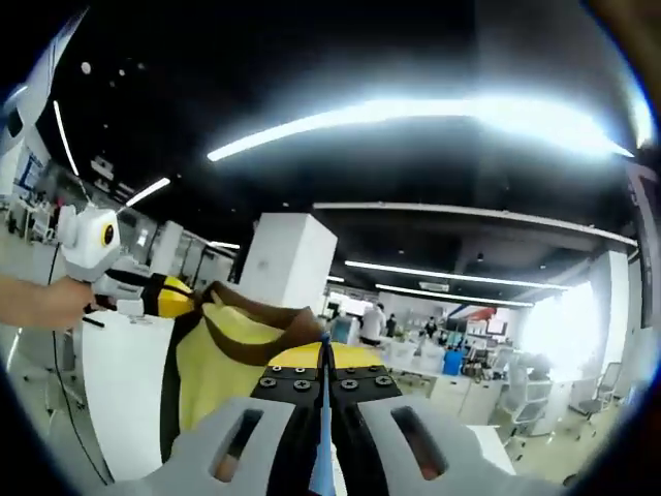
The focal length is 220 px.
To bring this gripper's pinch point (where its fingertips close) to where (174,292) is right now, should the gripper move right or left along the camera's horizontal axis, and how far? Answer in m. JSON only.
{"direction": "left", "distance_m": 0.178}

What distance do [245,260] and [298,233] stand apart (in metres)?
1.20

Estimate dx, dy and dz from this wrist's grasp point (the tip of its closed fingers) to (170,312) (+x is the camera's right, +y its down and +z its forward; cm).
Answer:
(-17.8, 1.4, 5.8)

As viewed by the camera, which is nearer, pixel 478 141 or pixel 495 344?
pixel 478 141

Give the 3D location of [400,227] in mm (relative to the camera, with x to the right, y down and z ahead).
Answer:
(1185, -332, 3345)

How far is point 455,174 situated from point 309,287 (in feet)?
8.85

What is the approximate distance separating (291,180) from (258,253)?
133.7cm

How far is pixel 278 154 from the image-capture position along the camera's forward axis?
8.565ft

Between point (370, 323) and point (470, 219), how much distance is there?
2.92 m

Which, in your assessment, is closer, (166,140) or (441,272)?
(166,140)

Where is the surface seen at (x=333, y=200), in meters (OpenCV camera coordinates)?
(0.111, -0.734, 3.322)

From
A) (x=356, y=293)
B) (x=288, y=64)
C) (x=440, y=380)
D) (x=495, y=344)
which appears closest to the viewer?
(x=288, y=64)

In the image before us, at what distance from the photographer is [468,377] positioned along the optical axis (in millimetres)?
1677

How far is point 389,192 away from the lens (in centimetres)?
282.5

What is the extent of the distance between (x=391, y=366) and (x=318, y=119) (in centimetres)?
251.3

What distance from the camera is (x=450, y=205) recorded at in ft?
8.45

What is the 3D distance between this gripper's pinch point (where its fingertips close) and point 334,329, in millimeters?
2652

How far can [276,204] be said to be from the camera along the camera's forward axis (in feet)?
12.35

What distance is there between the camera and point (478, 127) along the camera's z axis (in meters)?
1.41

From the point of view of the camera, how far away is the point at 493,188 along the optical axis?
6.531ft

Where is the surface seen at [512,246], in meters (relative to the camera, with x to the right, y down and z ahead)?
(3.150, -0.037, 2.688)

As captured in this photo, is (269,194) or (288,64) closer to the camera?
(288,64)

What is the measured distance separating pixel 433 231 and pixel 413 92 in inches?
89.16

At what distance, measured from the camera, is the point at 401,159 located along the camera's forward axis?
221.0 cm

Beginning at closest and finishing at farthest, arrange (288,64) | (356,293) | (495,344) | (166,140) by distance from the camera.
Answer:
1. (288,64)
2. (166,140)
3. (495,344)
4. (356,293)

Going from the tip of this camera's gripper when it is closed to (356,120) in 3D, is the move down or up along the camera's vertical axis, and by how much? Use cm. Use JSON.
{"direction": "up", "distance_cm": 102.6}

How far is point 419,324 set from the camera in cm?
603.1
